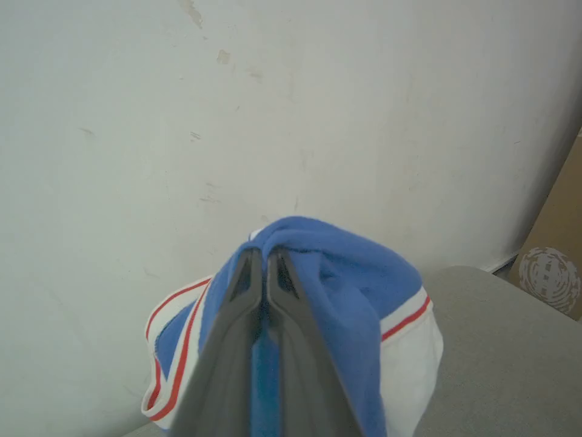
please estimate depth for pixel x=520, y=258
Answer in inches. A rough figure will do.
approx. 43 inches
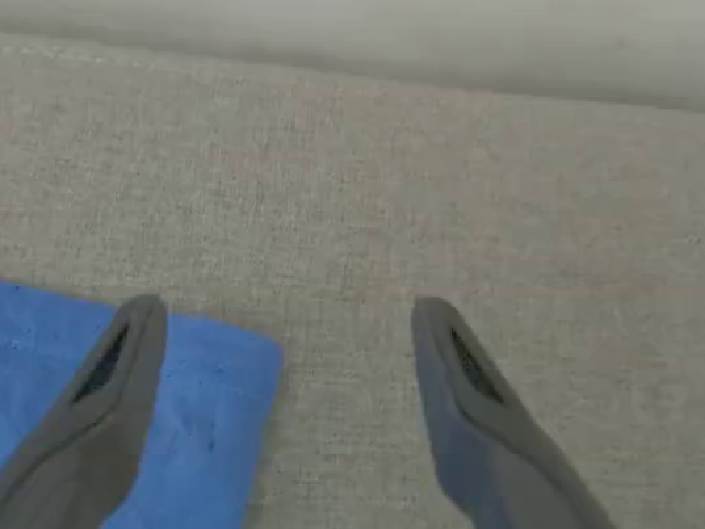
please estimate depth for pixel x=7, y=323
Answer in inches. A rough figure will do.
approx. 6 inches
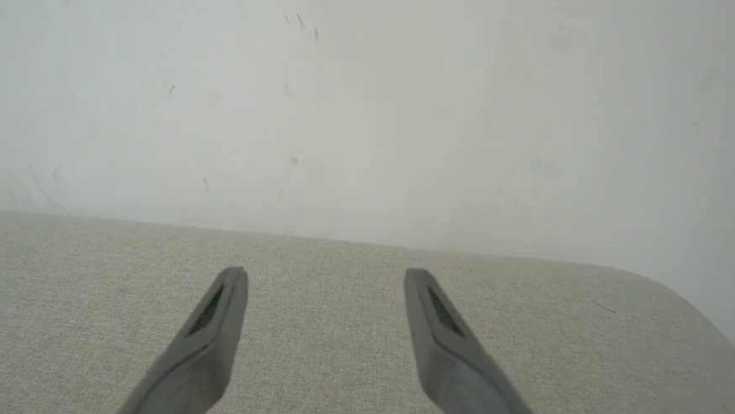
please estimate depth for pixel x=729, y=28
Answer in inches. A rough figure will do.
approx. 18 inches
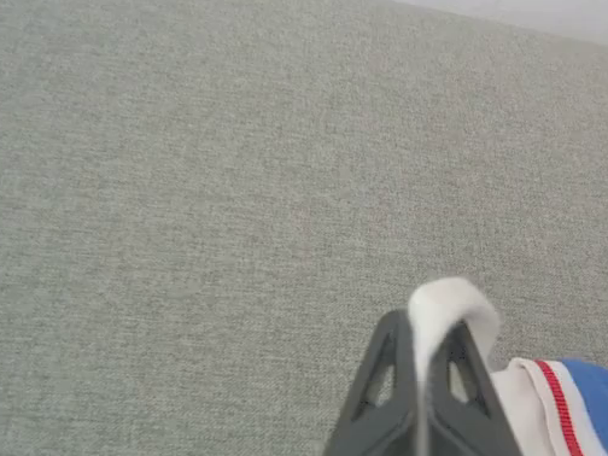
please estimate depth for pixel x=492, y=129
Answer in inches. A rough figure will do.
approx. 11 inches
